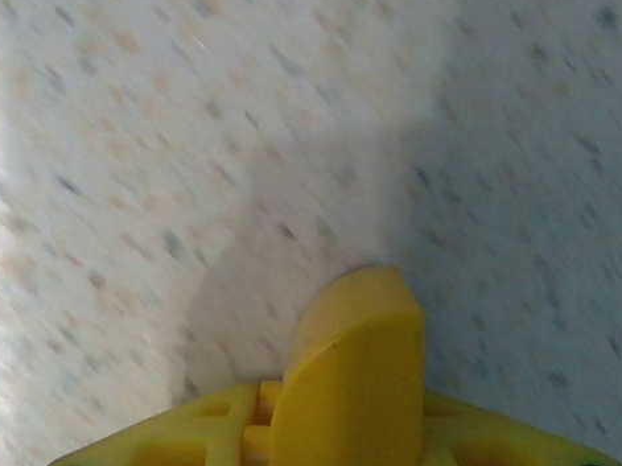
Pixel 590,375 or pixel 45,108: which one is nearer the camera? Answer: Pixel 45,108.
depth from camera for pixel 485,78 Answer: Roughly 0.095 metres from the viewpoint.
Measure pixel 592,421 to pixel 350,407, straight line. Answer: About 0.072 metres apart.
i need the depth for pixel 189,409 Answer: Estimated at 0.081 metres.
